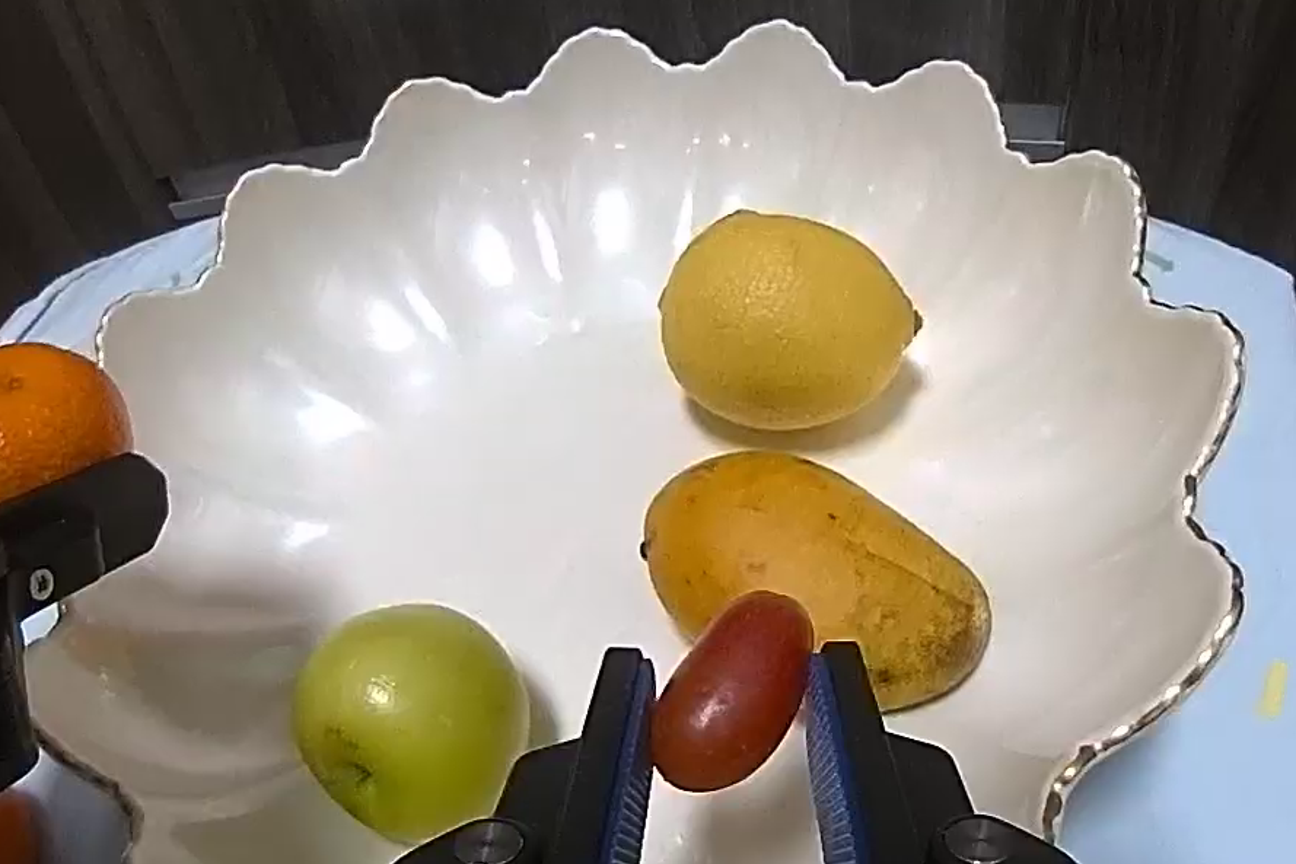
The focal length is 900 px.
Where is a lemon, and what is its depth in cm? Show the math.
Position in the image: (783, 319)
Opposite edges: (669, 273), (895, 379)
Size in pixels = sqrt((895 - 669)**2 + (379 - 273)**2) = 250 px
Actual size ~ 6.1 cm
Distance from the camera = focal length * actual size / size in pixels = 900 * 6.1 / 250 = 22.0 cm
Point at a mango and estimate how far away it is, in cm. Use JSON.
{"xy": [834, 548], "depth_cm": 17.6}
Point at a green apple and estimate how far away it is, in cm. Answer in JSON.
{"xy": [411, 717], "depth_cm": 15.2}
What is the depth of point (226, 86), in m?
0.46
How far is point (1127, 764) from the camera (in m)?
0.17
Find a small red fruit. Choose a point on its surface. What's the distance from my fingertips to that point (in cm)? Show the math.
Where the fingertips would meet: at (735, 684), depth ~ 12.9 cm
Small red fruit: at (735, 689), depth ~ 11.2 cm
Forward = object depth - fingertip depth = 11.2 - 12.9 = -1.7 cm
Right of the fingertips ~ 0.0 cm
Down from the fingertips ~ -0.4 cm
Distance = sqrt(forward**2 + right**2 + down**2) = sqrt((-1.7)**2 + 0.0**2 + (-0.4)**2) = 1.7 cm
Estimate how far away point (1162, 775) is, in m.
0.17
